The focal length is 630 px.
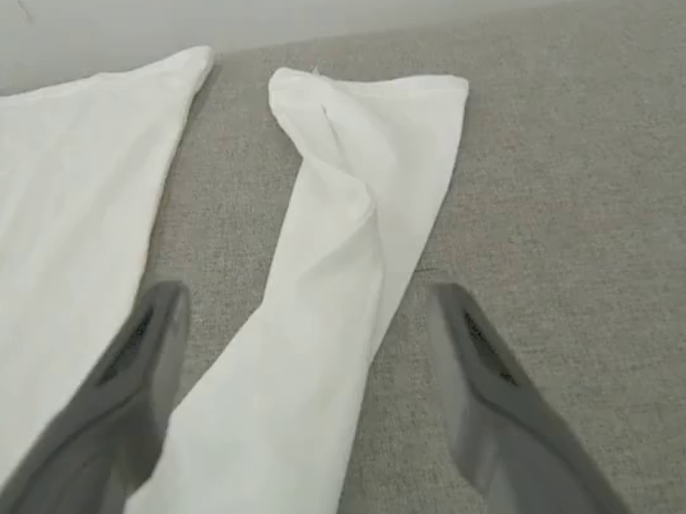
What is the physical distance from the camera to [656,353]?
21.1cm

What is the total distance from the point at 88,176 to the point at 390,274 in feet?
0.532

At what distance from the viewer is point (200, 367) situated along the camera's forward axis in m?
0.222

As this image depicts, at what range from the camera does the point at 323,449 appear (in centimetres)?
18.3

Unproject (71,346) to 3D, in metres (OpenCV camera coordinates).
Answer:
(-0.101, 0.034, 0.231)

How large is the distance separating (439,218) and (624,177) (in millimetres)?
79

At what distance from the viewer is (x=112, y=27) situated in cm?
50.5

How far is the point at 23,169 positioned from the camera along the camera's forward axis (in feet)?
1.022

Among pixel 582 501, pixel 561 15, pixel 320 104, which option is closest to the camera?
pixel 582 501

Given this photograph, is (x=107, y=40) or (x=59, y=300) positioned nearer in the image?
(x=59, y=300)

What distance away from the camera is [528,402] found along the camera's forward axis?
84mm

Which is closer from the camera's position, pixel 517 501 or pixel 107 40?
pixel 517 501

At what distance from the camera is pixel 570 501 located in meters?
0.071

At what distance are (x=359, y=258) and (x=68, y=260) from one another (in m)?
0.130

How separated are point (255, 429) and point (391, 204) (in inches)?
4.45

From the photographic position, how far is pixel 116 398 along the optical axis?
81 mm

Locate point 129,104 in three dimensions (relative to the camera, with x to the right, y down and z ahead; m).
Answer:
(-0.122, -0.086, 0.347)

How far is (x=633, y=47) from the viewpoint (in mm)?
337

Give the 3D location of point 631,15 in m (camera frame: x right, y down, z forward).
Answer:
(0.170, -0.142, 0.369)

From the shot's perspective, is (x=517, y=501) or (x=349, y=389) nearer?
(x=517, y=501)

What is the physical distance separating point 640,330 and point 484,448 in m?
0.157

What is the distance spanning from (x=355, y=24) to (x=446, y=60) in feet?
0.621

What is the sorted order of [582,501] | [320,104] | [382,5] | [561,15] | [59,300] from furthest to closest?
[382,5], [561,15], [320,104], [59,300], [582,501]
